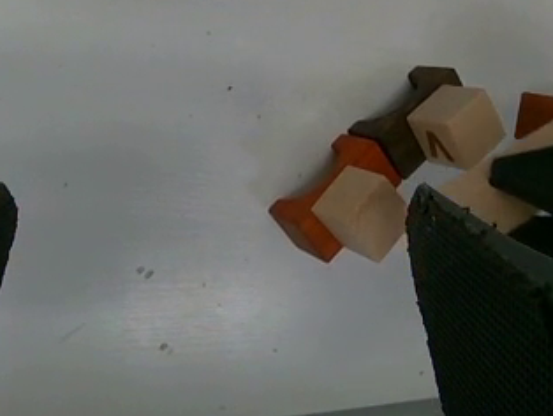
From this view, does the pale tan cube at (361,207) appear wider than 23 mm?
Yes.
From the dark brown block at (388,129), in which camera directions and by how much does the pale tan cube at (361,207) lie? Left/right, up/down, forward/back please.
21 mm to the left, 34 mm down and 43 mm back.
